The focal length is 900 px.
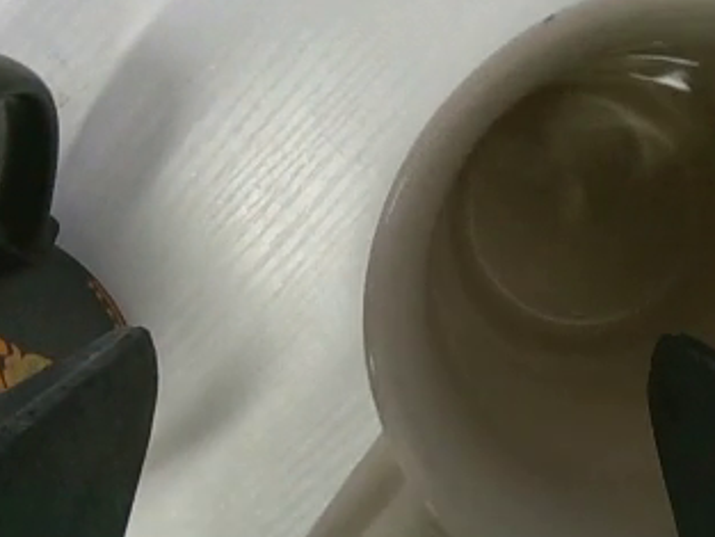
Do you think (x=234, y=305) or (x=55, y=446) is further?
(x=234, y=305)

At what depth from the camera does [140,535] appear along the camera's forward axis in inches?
11.30

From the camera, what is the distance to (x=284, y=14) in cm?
25.7

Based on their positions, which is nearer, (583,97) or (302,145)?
(583,97)

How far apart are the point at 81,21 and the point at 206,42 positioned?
0.037 m

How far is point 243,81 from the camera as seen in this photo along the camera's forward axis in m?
0.261

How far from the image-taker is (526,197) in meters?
0.242

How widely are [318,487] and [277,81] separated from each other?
4.83 inches

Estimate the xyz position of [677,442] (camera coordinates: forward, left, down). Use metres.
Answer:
(0.132, -0.048, 0.026)

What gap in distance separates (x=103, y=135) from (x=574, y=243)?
140mm

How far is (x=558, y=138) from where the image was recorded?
0.237 m

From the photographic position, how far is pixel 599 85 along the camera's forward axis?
23.2cm

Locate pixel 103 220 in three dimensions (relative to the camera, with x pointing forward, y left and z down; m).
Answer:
(0.272, 0.075, -0.014)

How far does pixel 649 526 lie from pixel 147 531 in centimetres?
18.6

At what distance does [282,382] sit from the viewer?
274 millimetres

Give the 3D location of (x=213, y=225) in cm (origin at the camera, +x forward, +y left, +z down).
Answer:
(26.9, 4.2, -1.3)

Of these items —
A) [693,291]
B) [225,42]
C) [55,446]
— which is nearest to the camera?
[55,446]

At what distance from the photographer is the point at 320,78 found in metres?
0.259

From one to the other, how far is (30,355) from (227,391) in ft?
0.234

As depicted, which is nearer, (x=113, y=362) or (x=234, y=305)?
(x=113, y=362)

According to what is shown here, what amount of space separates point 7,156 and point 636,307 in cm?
16.8

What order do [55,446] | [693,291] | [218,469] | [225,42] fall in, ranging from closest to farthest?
[55,446] → [693,291] → [225,42] → [218,469]

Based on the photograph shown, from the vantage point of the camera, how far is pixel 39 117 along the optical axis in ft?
0.719
